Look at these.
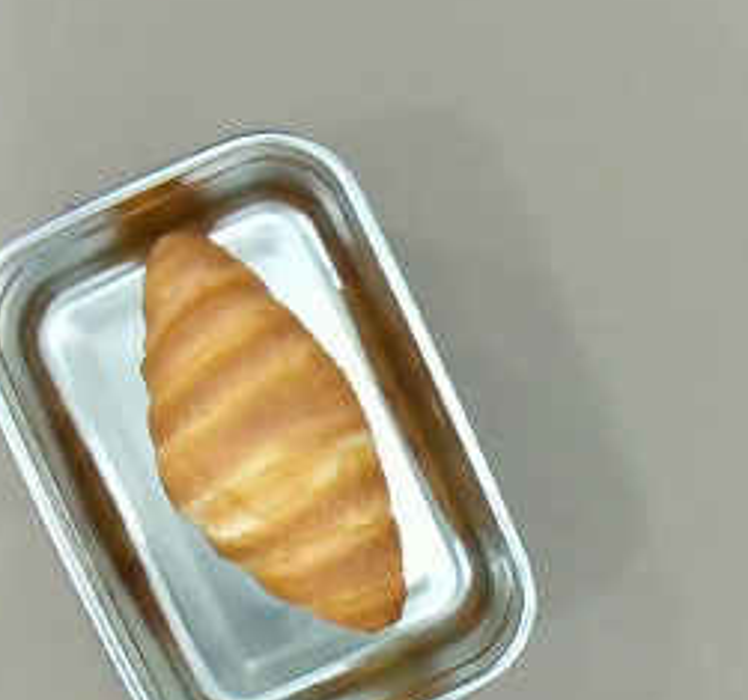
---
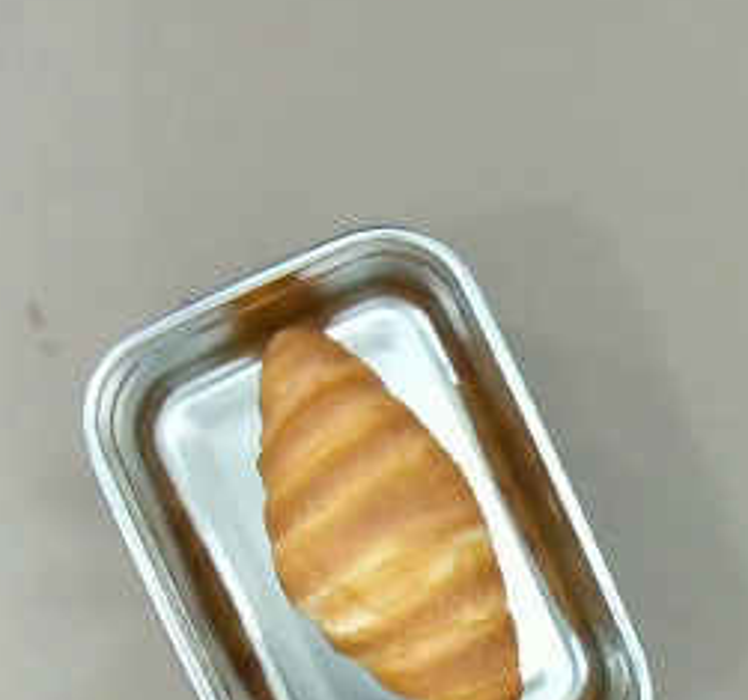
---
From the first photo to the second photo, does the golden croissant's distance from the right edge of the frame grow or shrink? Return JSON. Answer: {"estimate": "shrink"}
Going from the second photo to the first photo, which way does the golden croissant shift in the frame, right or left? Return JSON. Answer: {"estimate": "left"}
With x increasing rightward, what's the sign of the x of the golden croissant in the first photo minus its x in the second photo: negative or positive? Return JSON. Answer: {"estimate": "negative"}
